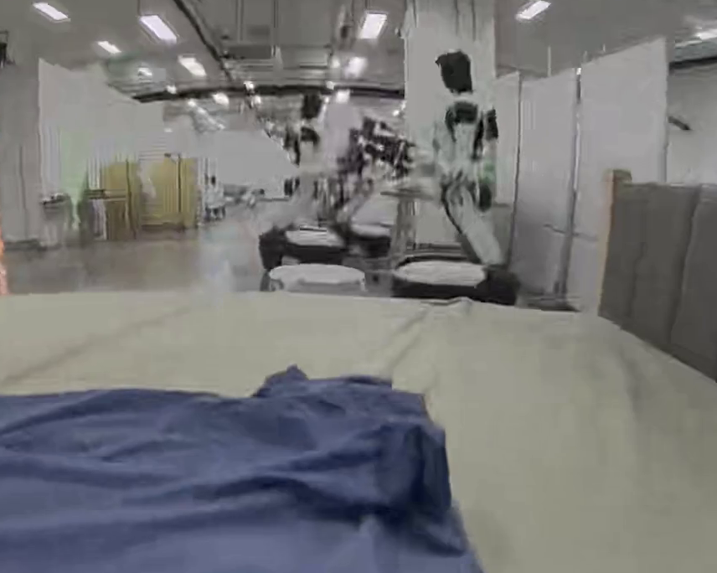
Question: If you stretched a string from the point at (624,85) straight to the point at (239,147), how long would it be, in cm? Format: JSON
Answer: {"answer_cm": 611.3}

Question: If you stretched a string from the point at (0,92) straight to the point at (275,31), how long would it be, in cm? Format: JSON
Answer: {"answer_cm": 465.0}

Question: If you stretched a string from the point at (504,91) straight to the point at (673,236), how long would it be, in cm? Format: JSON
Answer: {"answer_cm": 402.0}

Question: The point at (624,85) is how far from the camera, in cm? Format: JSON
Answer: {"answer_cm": 257.1}

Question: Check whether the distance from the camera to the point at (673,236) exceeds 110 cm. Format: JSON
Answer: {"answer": false}

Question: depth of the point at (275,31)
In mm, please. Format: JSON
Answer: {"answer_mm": 7835}

